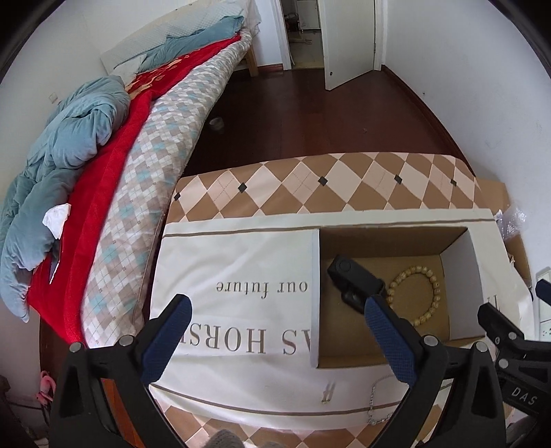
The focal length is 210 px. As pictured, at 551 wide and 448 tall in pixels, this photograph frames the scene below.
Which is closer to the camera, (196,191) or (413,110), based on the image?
(196,191)

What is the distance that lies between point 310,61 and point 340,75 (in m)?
0.719

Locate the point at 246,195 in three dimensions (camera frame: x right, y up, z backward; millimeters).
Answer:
(-45, 58, -310)

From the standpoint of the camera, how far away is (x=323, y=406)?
0.169 metres

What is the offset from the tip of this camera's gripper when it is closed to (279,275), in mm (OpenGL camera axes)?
(3, -15, -117)

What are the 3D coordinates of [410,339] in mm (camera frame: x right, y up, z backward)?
(53, -42, -64)

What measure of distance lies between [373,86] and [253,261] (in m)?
1.737

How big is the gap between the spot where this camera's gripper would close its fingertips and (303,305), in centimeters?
11.1

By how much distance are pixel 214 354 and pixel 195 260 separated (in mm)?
128

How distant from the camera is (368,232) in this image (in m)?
0.187

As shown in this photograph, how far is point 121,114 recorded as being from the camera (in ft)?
1.433

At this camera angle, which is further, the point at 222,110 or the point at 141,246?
the point at 222,110

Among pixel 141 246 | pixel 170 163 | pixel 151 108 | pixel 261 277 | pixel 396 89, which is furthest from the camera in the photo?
pixel 396 89

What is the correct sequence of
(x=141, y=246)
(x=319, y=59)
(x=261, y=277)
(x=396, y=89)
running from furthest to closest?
(x=319, y=59), (x=396, y=89), (x=141, y=246), (x=261, y=277)

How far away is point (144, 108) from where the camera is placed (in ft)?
1.495

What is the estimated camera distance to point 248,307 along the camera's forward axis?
0.235 metres

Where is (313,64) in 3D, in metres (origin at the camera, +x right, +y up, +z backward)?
(0.349, 1.634, -1.543)

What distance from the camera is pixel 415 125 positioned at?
3.212ft

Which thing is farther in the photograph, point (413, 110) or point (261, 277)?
point (413, 110)

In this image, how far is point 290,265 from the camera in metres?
0.251

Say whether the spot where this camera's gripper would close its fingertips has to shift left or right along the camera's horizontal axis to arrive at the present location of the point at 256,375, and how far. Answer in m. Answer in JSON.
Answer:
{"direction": "left", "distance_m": 0.023}

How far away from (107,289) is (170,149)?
338 millimetres

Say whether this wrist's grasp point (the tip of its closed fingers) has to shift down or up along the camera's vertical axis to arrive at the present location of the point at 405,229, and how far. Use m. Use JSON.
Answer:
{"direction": "up", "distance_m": 0.039}

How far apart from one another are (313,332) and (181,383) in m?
0.194

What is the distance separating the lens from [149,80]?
0.824 metres

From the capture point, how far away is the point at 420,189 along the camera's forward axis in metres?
0.269

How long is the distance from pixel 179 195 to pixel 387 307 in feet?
1.144
